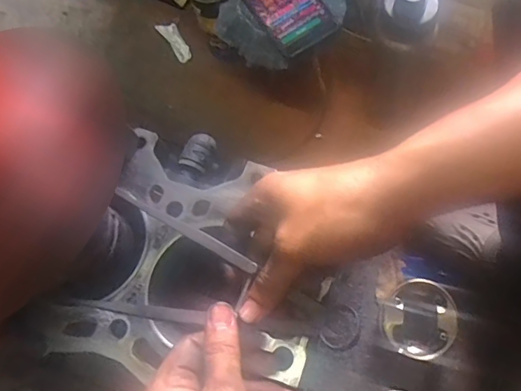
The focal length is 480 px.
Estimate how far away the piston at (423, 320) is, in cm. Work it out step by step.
Edge pixels: (418, 278), (418, 360)
Real span ≈ 10.4 cm
Span in pixels = 360 − 278 = 82 px
Distance = focal length × real span ÷ span in pixels = 480 × 10.4 ÷ 82 = 60.9 cm
